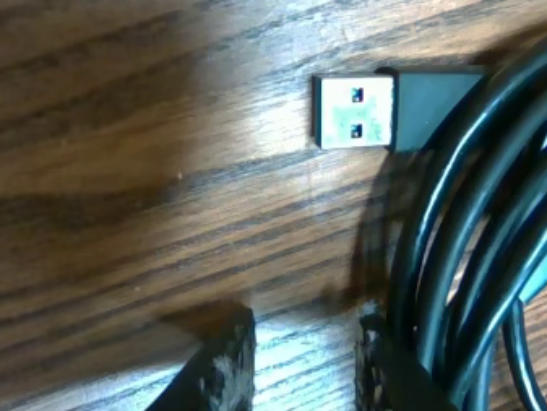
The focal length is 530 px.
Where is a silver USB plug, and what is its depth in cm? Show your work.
Position in the image: (353, 95)
Edges: (315, 112), (391, 112)
Span in the image = 391 - 315 = 76 px
True span ≈ 1.4 cm
Depth = focal length * true span / span in the image = 530 * 1.4 / 76 = 9.8 cm
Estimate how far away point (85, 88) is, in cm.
7.8
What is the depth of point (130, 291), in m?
0.088
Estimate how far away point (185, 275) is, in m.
0.091
